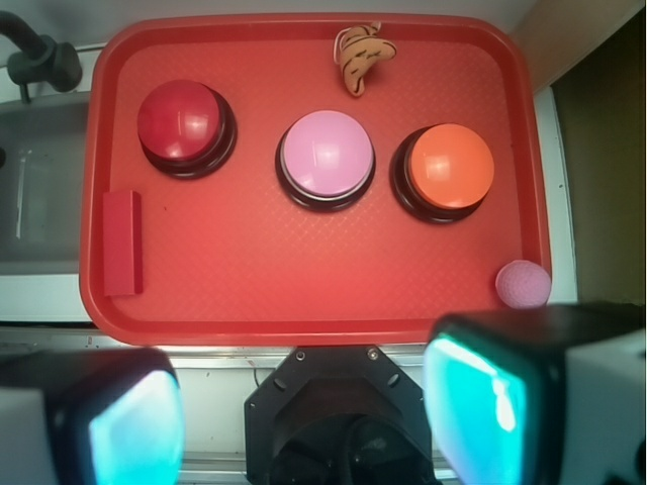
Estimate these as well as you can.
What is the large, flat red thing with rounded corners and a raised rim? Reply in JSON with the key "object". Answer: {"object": "tray"}
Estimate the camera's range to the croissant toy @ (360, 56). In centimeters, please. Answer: around 27.0 centimeters
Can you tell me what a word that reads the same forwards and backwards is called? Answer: It is called a palindrome.
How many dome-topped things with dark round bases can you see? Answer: I can see three of them.
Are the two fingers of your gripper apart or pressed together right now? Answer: Apart, with a gap between them.
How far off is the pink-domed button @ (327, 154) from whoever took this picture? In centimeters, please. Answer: around 26.4 centimeters
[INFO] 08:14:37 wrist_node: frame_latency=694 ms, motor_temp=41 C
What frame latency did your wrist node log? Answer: The logged frame latency was 694 ms.
